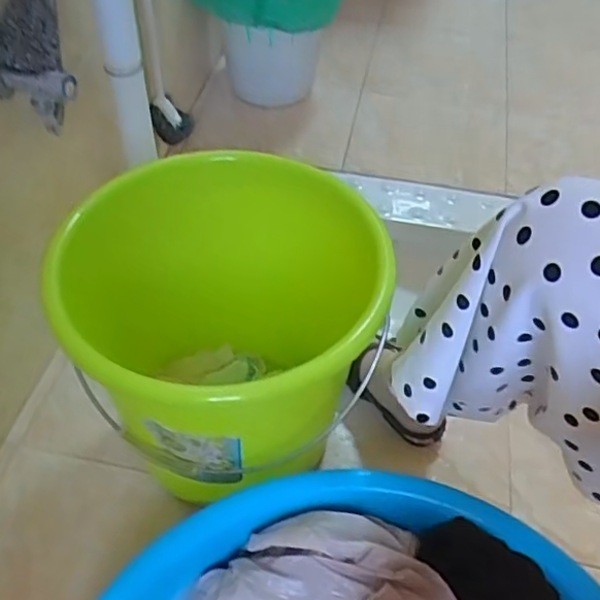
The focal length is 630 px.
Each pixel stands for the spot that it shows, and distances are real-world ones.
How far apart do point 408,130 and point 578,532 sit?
0.83 metres

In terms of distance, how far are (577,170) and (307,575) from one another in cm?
108.9

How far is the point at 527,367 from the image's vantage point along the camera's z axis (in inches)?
19.41

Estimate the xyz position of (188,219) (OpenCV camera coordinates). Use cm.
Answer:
(-12.3, -8.9, 69.4)

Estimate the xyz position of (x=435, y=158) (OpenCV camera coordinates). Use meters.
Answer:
(0.272, -0.285, 1.265)

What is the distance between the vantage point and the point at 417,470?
783 mm

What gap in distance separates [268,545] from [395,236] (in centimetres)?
65.9

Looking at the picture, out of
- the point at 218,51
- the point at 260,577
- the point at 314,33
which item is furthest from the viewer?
the point at 218,51

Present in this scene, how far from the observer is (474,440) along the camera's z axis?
2.601ft

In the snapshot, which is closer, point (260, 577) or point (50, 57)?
point (260, 577)

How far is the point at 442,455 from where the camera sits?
0.79 m

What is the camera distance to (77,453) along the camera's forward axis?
2.514 feet

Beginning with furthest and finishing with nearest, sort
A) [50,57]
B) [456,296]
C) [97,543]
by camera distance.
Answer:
[97,543]
[50,57]
[456,296]

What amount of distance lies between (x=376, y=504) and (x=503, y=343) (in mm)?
208

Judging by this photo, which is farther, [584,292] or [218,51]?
[218,51]

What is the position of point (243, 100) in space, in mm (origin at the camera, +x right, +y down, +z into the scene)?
(-112, -399, 1261)

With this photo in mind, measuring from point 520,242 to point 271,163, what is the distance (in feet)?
0.98

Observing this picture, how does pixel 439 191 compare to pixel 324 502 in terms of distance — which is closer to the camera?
pixel 324 502

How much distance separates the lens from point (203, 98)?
1259 millimetres

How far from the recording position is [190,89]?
123.0 centimetres

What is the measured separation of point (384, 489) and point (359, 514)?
37 millimetres

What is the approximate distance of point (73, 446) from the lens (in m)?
0.77

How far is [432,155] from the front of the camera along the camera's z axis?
126.7 centimetres
